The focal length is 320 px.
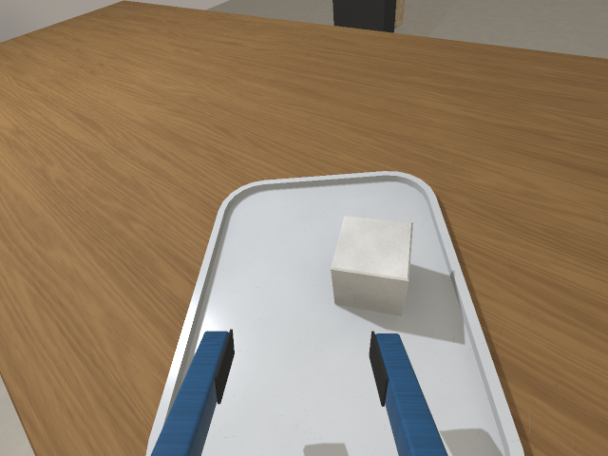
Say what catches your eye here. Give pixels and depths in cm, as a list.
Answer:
- block (372, 264): 20.7 cm
- tray (325, 343): 22.6 cm

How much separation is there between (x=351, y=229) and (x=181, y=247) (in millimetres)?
174

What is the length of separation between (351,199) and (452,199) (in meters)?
0.095

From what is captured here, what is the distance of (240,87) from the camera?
1.754 ft

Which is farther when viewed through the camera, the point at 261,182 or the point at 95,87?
the point at 95,87

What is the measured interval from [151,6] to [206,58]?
61.4 cm

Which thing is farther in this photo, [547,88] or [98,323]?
[547,88]

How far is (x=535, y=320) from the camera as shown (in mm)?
221

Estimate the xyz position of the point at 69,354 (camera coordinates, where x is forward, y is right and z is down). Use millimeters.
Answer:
(249, -182, 99)

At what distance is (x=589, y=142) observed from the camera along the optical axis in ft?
1.100

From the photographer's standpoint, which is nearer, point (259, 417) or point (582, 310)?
point (259, 417)

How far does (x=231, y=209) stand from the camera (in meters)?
0.333

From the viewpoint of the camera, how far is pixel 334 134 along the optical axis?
0.406 m

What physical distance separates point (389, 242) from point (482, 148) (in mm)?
215

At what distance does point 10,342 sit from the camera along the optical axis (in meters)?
0.264

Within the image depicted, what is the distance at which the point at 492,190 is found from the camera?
307mm

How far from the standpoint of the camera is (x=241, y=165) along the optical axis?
387mm

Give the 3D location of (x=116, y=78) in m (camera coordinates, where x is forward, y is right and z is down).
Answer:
(0.639, -0.375, -0.299)
